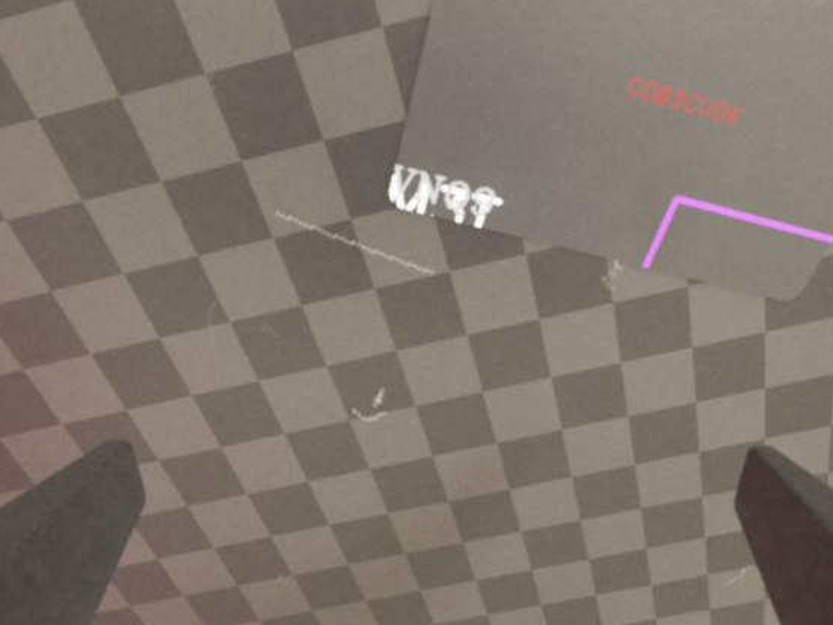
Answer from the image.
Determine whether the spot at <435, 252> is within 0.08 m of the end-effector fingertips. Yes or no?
yes
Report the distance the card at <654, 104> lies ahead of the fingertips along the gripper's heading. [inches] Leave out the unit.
1.6
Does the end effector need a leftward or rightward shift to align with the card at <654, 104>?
right
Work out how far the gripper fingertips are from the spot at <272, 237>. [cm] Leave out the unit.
5.6
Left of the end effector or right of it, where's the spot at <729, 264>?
right
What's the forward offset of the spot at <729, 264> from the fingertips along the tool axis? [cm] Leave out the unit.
4.2
